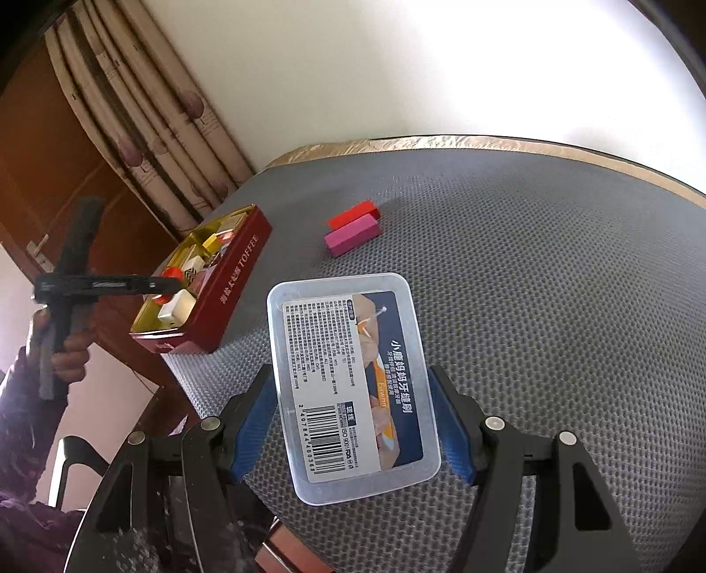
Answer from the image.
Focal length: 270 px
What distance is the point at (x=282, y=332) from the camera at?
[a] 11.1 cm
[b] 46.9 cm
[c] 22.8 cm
a
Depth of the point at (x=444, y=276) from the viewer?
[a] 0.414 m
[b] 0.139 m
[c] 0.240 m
c
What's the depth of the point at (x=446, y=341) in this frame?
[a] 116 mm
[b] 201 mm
b
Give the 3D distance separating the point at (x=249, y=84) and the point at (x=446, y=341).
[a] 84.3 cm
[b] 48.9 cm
a
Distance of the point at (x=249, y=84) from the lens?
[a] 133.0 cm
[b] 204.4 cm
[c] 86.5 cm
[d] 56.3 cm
d
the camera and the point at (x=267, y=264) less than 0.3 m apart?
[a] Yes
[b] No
b
